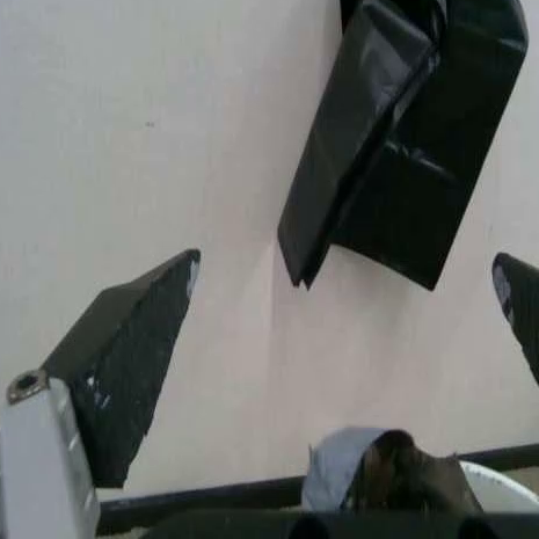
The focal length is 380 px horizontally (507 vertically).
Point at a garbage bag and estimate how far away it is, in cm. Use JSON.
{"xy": [425, 70], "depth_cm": 35.4}
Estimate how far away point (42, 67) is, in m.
0.35
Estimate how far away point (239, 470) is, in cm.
62.8
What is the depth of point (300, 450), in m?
0.65
